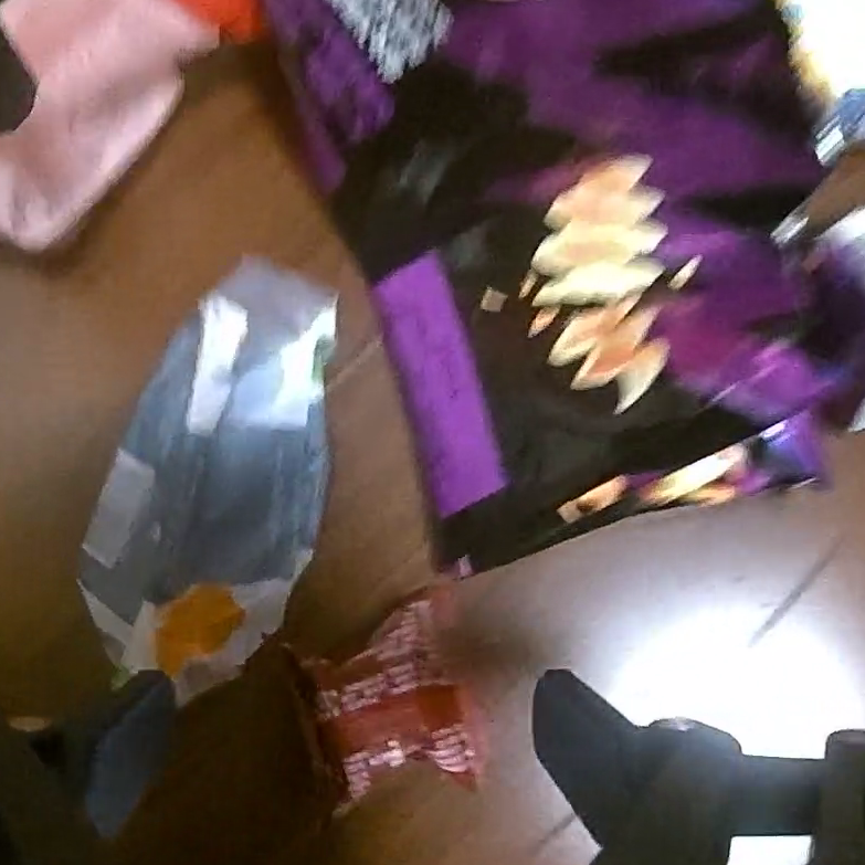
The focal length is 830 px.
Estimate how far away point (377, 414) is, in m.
0.26
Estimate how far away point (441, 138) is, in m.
0.22
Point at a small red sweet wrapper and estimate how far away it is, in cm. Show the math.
Location: (391, 708)
Endpoints: (320, 731), (461, 686)
Apparent size = sqrt((461 - 320)**2 + (731 - 686)**2) = 148 px
True size ~ 4.5 cm
Distance = focal length * true size / apparent size = 830 * 4.5 / 148 = 25.2 cm
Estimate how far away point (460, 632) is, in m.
0.25
